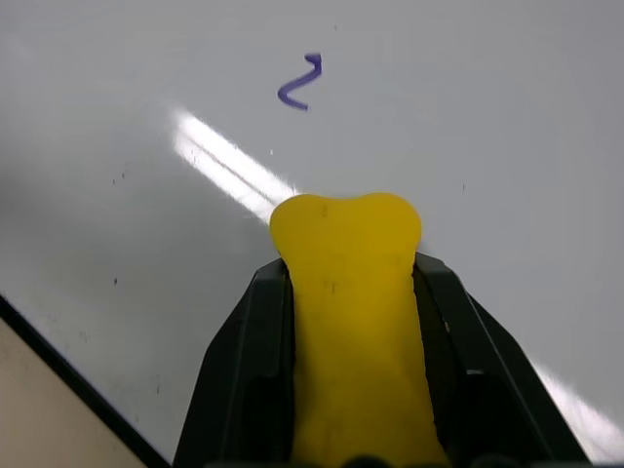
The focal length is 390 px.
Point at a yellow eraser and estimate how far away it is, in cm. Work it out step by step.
Location: (353, 292)
Edges: (295, 338), (420, 325)
Span in pixels = √((420 − 295)² + (338 − 325)²) = 126 px
True span ≈ 2.6 cm
Distance = focal length × true span / span in pixels = 390 × 2.6 / 126 = 8.0 cm
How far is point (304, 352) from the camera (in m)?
0.077
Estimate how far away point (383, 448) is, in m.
0.068
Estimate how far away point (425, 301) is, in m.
0.080
